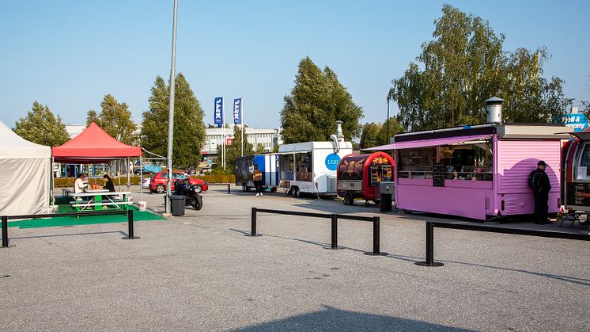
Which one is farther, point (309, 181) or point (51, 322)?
point (309, 181)

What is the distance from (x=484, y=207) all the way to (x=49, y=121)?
55.1 m

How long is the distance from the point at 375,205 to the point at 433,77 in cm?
1564

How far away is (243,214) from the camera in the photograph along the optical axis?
20.8 m

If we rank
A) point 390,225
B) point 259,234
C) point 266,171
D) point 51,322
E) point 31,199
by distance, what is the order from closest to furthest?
point 51,322 < point 259,234 < point 390,225 < point 31,199 < point 266,171

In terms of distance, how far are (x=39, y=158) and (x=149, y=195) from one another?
641 inches

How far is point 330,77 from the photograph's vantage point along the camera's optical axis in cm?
6022

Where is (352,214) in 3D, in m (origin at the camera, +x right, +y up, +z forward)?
(2.14, -1.80, 20.22)

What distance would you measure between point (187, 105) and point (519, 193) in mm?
51429

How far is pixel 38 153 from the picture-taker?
19.9 metres

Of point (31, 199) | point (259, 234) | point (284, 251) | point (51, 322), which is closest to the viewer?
point (51, 322)

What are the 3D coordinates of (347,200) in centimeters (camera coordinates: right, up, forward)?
(249, -165, 2573)

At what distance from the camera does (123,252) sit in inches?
449

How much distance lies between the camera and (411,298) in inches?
275

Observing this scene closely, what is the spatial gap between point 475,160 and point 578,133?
3648 mm

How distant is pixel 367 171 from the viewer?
24.5 metres

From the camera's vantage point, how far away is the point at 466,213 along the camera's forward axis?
17.3 meters

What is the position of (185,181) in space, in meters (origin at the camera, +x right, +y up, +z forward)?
(-4.72, -0.68, 23.41)

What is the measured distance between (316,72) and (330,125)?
19.5 ft

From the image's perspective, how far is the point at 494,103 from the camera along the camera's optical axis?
17.5 metres

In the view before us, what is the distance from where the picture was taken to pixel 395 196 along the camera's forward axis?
2139 centimetres

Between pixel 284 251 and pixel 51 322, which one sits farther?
pixel 284 251

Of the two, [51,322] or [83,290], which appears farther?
[83,290]
